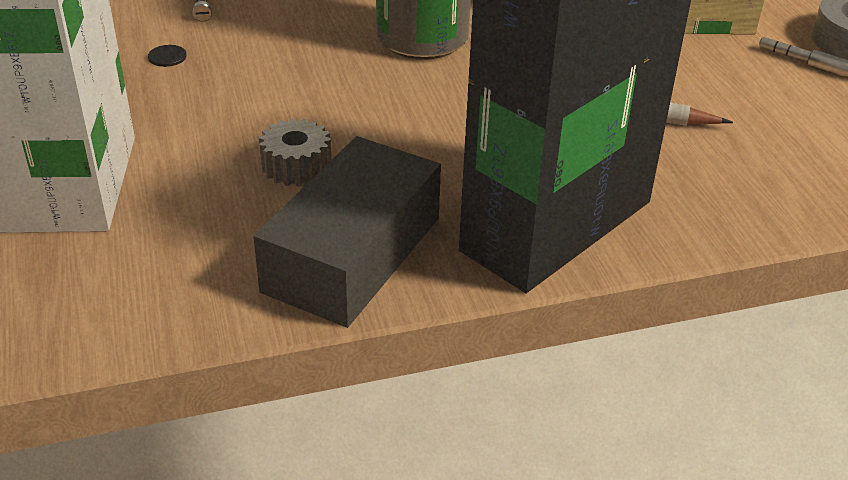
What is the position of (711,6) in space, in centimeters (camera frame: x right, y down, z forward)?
(16.6, -13.5, 60.8)

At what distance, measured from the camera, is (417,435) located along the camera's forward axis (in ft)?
4.859

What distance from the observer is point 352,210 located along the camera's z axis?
1.430ft

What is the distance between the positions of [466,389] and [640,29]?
1181 mm

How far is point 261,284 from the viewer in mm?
438

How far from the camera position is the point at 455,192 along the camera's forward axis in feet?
1.633

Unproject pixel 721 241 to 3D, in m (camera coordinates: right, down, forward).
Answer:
(0.134, 0.001, 0.475)

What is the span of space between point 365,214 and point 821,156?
9.60 inches

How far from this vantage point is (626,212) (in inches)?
18.90

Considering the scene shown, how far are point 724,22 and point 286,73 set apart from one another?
0.840 feet

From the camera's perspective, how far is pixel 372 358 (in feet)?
1.424

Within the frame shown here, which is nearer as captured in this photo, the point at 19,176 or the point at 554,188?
the point at 554,188

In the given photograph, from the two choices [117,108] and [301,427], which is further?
[301,427]

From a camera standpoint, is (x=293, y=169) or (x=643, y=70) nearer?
(x=643, y=70)

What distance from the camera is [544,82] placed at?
1.244 ft

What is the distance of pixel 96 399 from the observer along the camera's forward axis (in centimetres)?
40.6

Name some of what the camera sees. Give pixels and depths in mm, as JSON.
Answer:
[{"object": "block", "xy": [348, 230], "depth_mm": 426}, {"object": "plug", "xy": [808, 56], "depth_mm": 590}]

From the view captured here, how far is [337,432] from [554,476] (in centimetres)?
30.8
